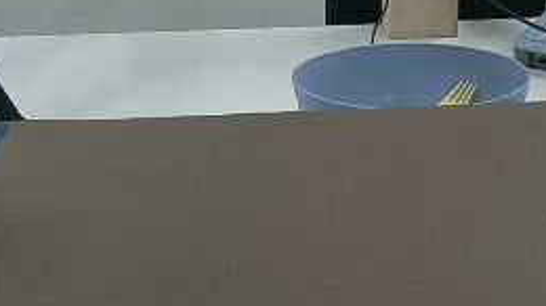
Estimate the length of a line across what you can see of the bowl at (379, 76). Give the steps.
Real span ≈ 19.6 cm
Edge pixels: (292, 79), (525, 69)
Apparent span = √((525 − 292)² + (79 − 69)²) = 233 px
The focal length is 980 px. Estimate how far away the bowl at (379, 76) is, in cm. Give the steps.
Distance from the camera = focal length × real span ÷ apparent span = 980 × 19.6 ÷ 233 = 82.4 cm
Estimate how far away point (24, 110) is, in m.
1.032
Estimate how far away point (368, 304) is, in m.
0.446
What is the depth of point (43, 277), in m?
0.476
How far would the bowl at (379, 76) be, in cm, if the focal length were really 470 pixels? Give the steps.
Distance from the camera = focal length × real span ÷ apparent span = 470 × 19.6 ÷ 233 = 39.5 cm
